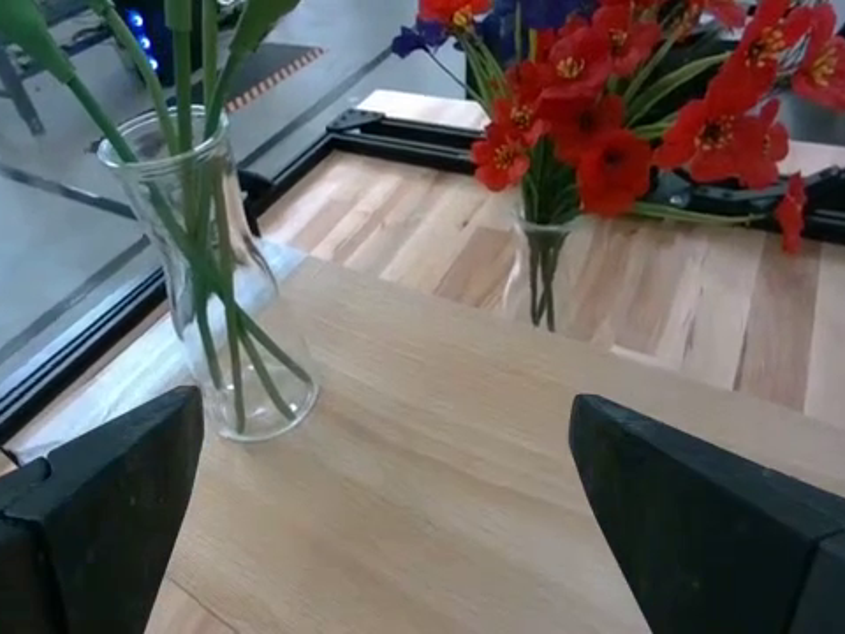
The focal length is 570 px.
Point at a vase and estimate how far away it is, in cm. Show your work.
Location: (231, 316)
Edges: (152, 113), (284, 430)
Span in the image = √((284 - 152)² + (430 - 113)²) = 343 px
Actual span ≈ 15.0 cm
Distance = focal length · actual span / span in the image = 570 · 15.0 / 343 = 24.9 cm
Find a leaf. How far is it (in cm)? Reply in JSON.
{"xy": [25, 34], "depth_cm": 16.9}
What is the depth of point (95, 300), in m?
2.04
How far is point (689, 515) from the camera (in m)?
0.08
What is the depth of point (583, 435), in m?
0.10
